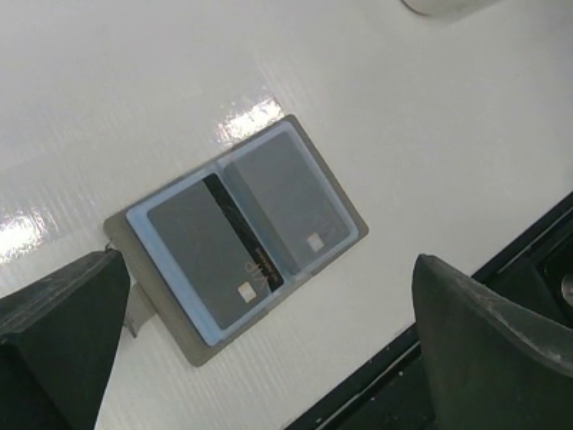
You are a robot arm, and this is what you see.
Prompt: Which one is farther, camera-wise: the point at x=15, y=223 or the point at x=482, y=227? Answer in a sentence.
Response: From the camera's viewpoint, the farther of the point at x=15, y=223 and the point at x=482, y=227 is the point at x=482, y=227.

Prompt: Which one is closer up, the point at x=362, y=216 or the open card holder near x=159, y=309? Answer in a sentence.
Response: Between the point at x=362, y=216 and the open card holder near x=159, y=309, the one closer to the camera is the open card holder near x=159, y=309.

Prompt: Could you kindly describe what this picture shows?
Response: A flat grey item with two clear-covered panels edged in pale blue lies on a shiny white surface between two dark gripper fingers.

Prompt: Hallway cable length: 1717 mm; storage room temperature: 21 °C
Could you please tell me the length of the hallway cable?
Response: 1717 mm

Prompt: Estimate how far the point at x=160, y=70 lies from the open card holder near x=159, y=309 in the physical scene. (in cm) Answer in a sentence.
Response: As the crow flies, the open card holder near x=159, y=309 to the point at x=160, y=70 is 15.4 cm.

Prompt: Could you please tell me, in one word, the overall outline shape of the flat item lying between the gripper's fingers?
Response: Rectangular

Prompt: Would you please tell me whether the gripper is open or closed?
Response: The gripper is open.

